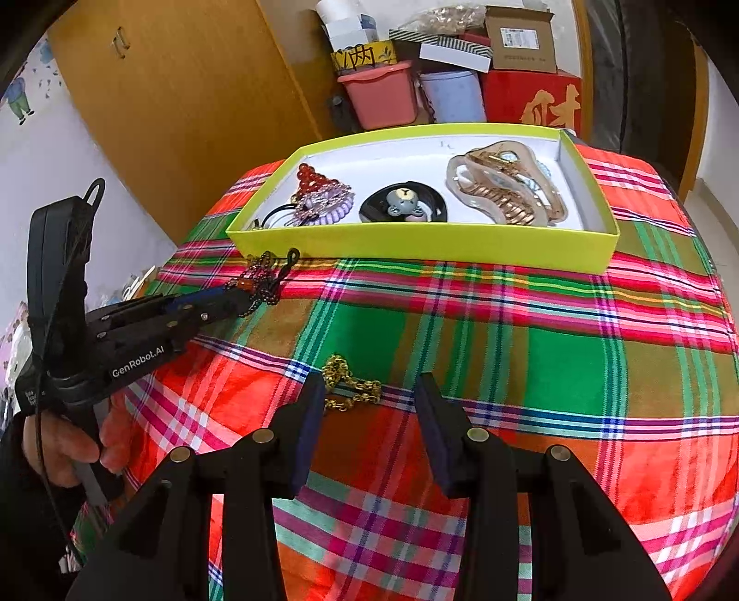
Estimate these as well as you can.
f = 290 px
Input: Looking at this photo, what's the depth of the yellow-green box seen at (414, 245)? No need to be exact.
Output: around 6 inches
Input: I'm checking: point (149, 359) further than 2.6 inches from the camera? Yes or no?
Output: yes
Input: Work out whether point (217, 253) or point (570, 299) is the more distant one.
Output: point (217, 253)
